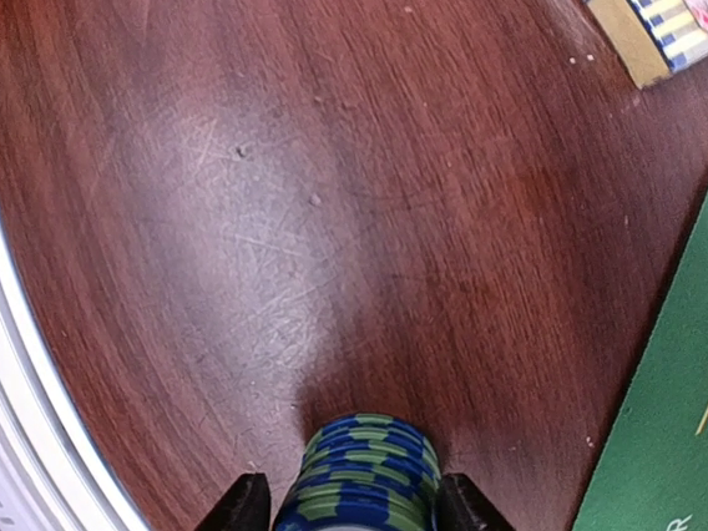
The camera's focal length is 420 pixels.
Q1. Need the farther of the surface at (656, 450) and the surface at (80, 394) from the camera.
A1. The surface at (80, 394).

Q2. How far away does the surface at (39, 185) sit from the point where this was shot in m?
A2. 0.115 m.

Q3. What's the range from the camera to the surface at (337, 253) in m?
A3. 0.106 m.

Q4. Does the gap between the lens and the surface at (345, 339) exceed 0.08 m? Yes or no?
A4. Yes.

Q5. Could you estimate how far the surface at (198, 372) is from the camera in m?
A5. 0.116 m.

Q6. What is the distance between the camera and the surface at (90, 288) in m?
A6. 0.117 m.

Q7. What's the straight distance from the surface at (337, 253) over to the surface at (80, 394) in m?
A7. 0.107 m.

